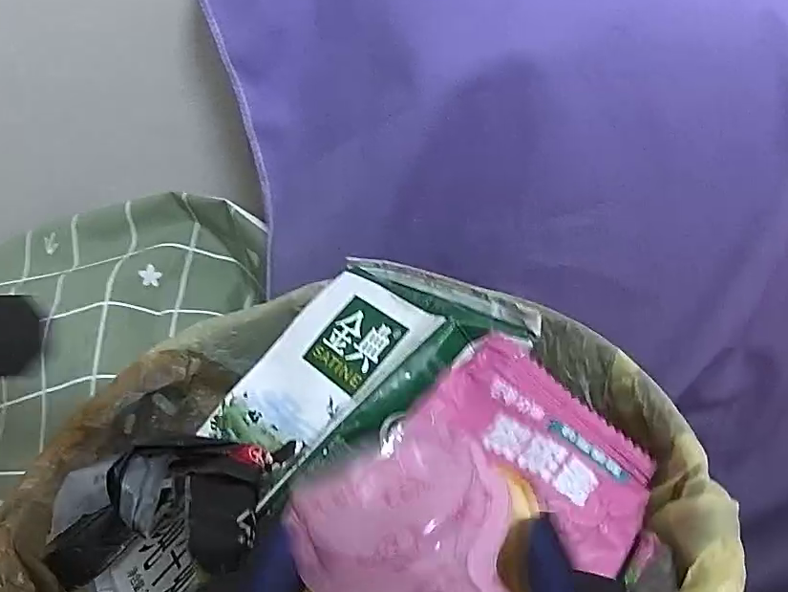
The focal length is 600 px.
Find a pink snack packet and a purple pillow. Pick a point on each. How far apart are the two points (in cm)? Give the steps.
Pink snack packet: at (578, 464), depth ≈ 13.9 cm
Purple pillow: at (636, 97), depth ≈ 20.8 cm
Gap in the image plane ≈ 14.6 cm
Depth gap = 20.8 − 13.9 = 6.9 cm
Distance = √(gap in the image plane² + depth gap²) = √(14.6² + 6.9²) = 16.1 cm
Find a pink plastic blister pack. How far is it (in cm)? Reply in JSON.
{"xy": [397, 537], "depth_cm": 11.8}
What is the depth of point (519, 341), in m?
0.166
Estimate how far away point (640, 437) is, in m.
0.153
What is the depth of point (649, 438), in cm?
15.0
